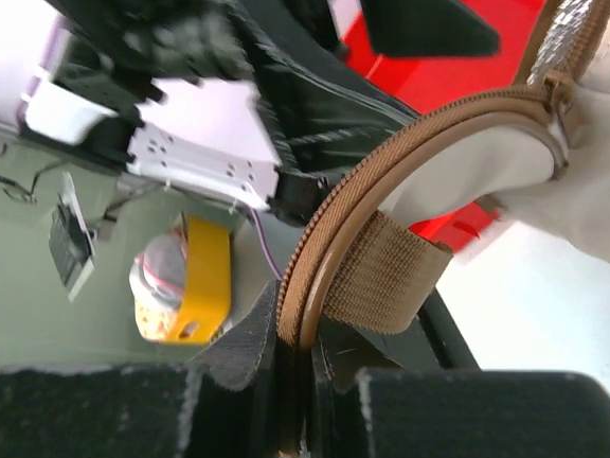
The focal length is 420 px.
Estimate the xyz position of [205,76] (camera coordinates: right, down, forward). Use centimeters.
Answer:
(-6.1, -9.4, 25.8)

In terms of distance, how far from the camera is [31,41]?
0.741 m

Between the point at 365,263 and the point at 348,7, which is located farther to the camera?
the point at 348,7

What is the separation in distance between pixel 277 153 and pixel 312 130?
0.074 ft

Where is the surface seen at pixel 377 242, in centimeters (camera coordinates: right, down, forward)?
(1.8, 0.3, 10.5)

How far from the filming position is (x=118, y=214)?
1.002m

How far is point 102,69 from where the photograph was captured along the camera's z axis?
0.275m

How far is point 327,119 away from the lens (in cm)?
20.0

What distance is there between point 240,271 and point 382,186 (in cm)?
94.1

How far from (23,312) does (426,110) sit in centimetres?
141.7

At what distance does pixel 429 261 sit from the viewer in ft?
0.390

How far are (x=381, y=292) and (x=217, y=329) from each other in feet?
3.157

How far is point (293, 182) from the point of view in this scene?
0.601 m

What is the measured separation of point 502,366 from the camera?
1.336ft

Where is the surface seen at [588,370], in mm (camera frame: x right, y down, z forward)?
(234, 117, 345)

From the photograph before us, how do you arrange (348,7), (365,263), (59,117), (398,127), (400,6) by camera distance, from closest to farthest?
(365,263) < (398,127) < (400,6) < (59,117) < (348,7)

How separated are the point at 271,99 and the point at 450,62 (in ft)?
1.639

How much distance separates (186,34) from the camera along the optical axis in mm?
232

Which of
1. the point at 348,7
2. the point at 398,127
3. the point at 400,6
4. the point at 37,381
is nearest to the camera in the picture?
the point at 37,381

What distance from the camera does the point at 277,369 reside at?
72 mm

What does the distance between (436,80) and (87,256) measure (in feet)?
2.311

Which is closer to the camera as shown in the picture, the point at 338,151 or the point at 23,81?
the point at 338,151

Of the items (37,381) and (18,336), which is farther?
(18,336)
